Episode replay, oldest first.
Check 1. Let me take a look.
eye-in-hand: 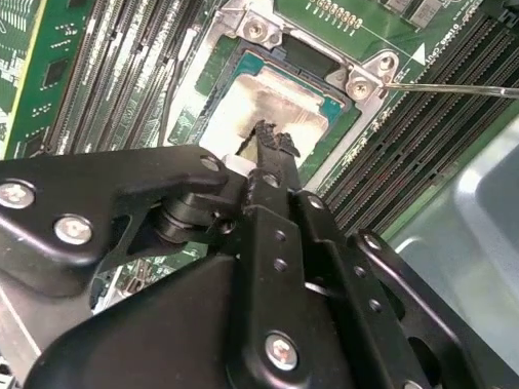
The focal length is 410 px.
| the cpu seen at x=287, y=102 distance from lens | 6.2 inches |
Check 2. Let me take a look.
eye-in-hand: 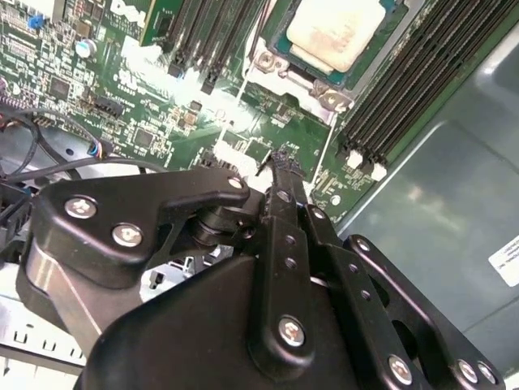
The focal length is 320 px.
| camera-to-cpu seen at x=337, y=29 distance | 6.9 inches |
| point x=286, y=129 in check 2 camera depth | 8.5 inches |
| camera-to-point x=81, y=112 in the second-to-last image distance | 6.4 inches |
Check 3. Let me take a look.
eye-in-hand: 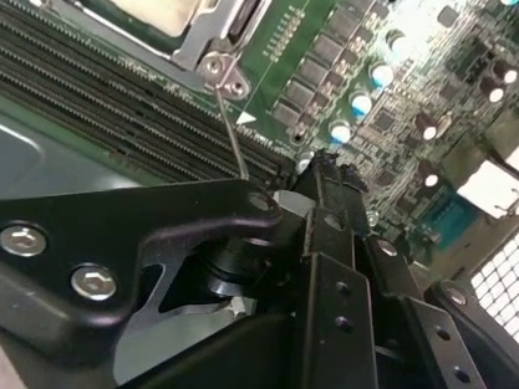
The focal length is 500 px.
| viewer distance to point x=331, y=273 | 3.7 inches |
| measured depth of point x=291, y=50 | 7.6 inches |
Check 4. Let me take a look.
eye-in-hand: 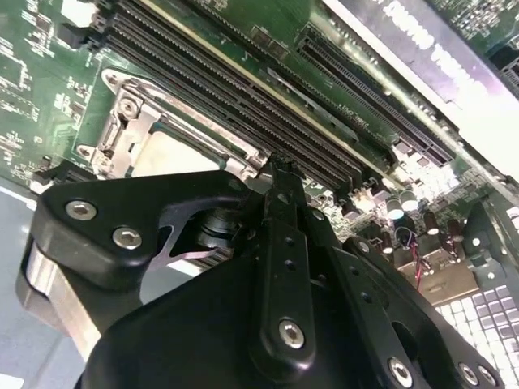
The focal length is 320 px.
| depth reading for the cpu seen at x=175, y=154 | 6.6 inches |
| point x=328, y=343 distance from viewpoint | 2.8 inches |
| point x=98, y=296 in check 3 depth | 2.7 inches |
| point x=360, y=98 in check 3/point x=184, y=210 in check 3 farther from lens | Point x=360, y=98 in check 3 |
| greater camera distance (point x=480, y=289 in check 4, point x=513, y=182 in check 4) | Point x=480, y=289 in check 4 |
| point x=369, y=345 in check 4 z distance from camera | 2.6 inches |
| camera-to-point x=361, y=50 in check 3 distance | 7.5 inches |
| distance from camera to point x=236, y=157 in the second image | 9.0 inches |
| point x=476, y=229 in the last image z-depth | 7.0 inches |
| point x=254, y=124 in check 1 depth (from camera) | 6.4 inches |
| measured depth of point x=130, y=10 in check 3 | 7.3 inches |
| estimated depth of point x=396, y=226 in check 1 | 8.1 inches |
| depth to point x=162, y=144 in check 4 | 6.4 inches |
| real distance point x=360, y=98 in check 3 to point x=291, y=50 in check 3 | 1.3 inches |
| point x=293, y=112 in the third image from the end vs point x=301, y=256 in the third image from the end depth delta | 4.8 inches |
